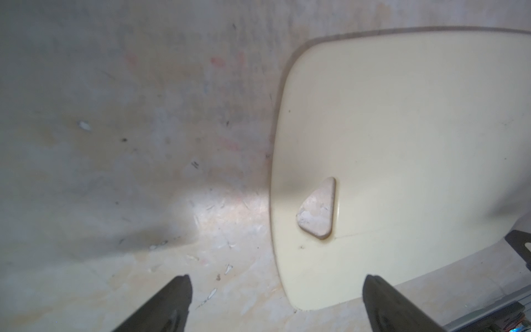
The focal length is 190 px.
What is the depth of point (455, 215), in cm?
17.2
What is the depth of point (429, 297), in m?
0.220
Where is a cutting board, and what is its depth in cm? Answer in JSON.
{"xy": [404, 115], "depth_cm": 11.6}
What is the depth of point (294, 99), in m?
0.094
